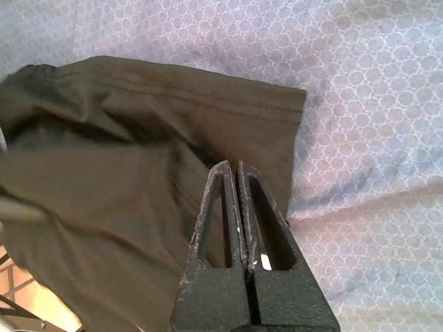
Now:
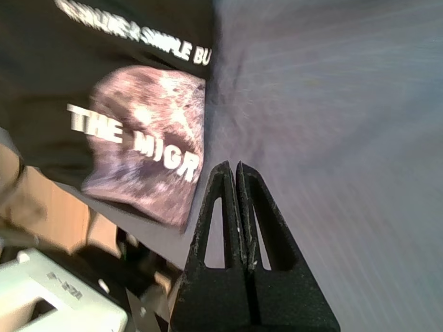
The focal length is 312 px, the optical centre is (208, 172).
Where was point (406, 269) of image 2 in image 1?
out of view
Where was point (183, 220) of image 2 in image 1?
hidden
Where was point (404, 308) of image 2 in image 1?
out of view
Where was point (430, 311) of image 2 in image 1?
out of view
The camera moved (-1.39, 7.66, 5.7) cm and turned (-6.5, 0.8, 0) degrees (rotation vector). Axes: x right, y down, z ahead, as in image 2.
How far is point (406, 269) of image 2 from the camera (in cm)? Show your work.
Match in image 1: out of view, so can't triangulate
Depth by eye ≈ 19.1 cm
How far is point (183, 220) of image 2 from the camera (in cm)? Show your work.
Match in image 1: hidden, so can't triangulate
Depth by eye ≈ 25.8 cm
